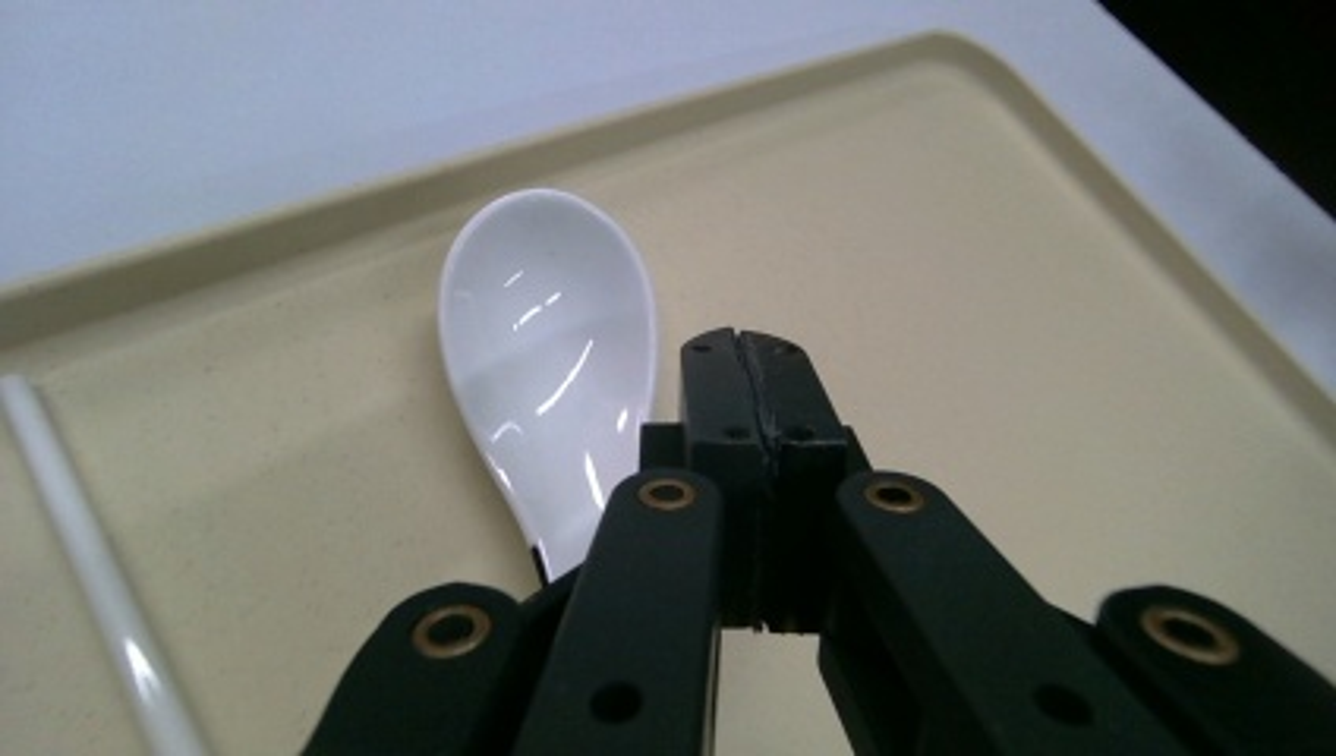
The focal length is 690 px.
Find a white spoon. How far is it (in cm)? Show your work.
Pixel: (552, 370)
Edges: (461, 414), (657, 336)
Span in pixels = sqrt((657 - 461)**2 + (414 - 336)**2) = 211 px
Physical span ~ 4.4 cm
Depth = focal length * physical span / span in pixels = 690 * 4.4 / 211 = 14.4 cm
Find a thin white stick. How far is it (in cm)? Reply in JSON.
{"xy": [80, 521], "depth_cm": 10.2}
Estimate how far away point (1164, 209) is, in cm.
29.9
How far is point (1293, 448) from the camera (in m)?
0.243
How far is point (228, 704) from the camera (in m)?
0.100
